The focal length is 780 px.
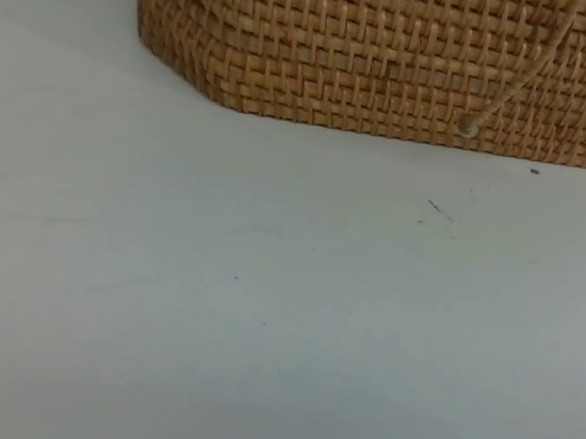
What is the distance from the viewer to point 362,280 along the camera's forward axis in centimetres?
27.0

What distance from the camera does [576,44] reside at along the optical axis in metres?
0.29

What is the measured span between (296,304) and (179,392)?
0.05 m

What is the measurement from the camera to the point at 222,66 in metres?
0.31

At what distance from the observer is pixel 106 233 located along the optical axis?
0.27 metres

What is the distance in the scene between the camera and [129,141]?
0.31 m

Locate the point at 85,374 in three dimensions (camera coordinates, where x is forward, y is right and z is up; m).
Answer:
(0.226, -0.058, -0.044)

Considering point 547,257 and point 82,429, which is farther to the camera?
point 547,257

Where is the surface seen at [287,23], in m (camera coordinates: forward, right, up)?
(0.291, -0.001, 0.071)

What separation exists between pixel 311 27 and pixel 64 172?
4.03 inches

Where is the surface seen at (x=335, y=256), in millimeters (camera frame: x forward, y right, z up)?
(278, 15, -13)

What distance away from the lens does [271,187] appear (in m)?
0.30

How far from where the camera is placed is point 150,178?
0.29 metres

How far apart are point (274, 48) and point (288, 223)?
0.218ft

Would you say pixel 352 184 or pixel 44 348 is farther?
pixel 352 184

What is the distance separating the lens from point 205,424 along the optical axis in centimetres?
21.9

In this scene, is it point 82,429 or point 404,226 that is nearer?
point 82,429

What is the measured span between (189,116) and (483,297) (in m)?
0.14

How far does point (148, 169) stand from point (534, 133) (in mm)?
158

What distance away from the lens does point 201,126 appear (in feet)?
1.05

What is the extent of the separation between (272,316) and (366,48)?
4.36 inches
